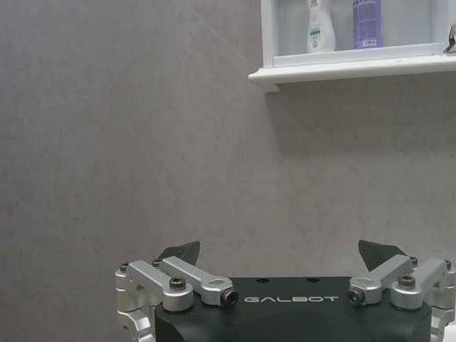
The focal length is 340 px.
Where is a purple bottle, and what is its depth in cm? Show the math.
Pixel: (368, 34)
Opposite edges: (354, 13), (381, 12)
Size in pixels = √((381 - 354)² + (13 - 12)²) = 27 px
Real size ≈ 4.2 cm
Depth = focal length · real size / size in pixels = 340 · 4.2 / 27 = 52.9 cm
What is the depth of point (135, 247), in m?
0.755
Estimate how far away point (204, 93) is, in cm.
69.6
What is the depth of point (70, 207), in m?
0.782
